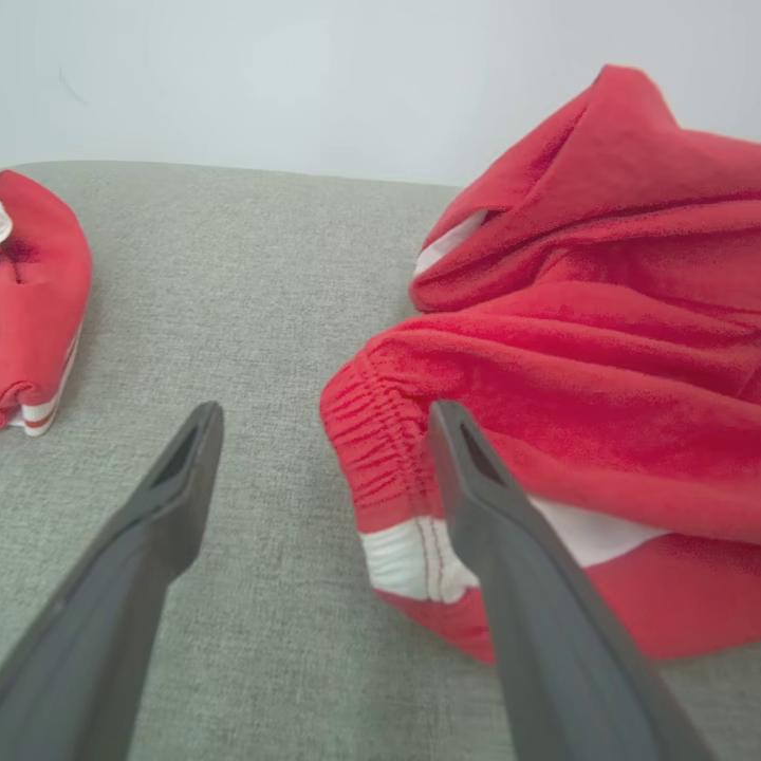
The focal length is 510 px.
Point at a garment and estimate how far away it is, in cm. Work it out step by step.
Position in the image: (740, 429)
Endpoints: (590, 86), (723, 647)
Span in the image = √((723 − 590)² + (647 − 86)²) = 577 px
True span ≈ 16.7 cm
Distance from the camera = focal length × true span / span in the image = 510 × 16.7 / 577 = 14.8 cm
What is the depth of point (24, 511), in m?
0.165
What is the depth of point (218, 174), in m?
0.374
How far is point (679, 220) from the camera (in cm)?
14.8
